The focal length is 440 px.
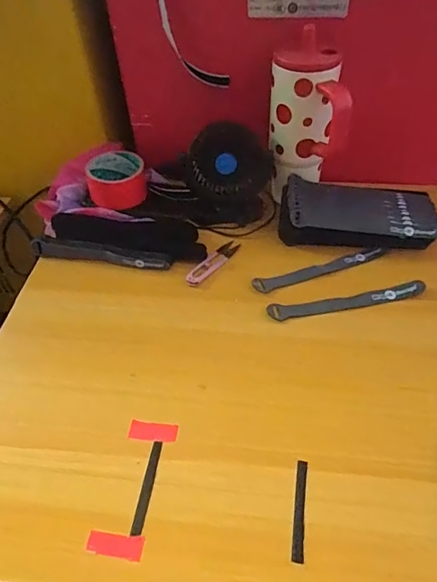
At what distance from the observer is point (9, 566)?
1.256ft

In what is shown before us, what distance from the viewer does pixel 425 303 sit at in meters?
0.535

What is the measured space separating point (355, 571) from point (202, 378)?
0.225m

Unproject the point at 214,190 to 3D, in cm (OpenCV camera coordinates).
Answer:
(-0.7, -14.9, 65.8)

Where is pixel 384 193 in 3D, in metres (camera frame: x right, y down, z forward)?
(0.230, -0.135, 0.616)

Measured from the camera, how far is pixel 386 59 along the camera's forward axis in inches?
23.12

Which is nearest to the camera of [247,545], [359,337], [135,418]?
[247,545]

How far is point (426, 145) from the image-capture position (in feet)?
2.196

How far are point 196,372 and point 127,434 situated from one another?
97 millimetres

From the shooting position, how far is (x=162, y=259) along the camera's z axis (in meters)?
0.613

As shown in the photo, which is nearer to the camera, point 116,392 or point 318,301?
point 116,392

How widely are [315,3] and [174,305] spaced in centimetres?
41.5

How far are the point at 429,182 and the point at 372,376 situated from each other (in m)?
0.390

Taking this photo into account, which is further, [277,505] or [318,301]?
[318,301]

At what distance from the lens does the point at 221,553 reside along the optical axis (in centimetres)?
37.8

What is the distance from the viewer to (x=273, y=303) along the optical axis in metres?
0.551

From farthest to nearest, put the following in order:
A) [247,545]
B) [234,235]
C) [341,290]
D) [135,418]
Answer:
[234,235] → [341,290] → [135,418] → [247,545]

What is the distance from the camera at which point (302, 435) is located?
17.38 inches

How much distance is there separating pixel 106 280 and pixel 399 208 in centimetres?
40.4

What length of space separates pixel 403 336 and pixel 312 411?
0.140 meters

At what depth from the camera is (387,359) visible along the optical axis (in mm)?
487

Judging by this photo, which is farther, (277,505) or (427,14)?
(427,14)

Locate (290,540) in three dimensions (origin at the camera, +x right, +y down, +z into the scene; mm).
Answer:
(61, 213, 378)
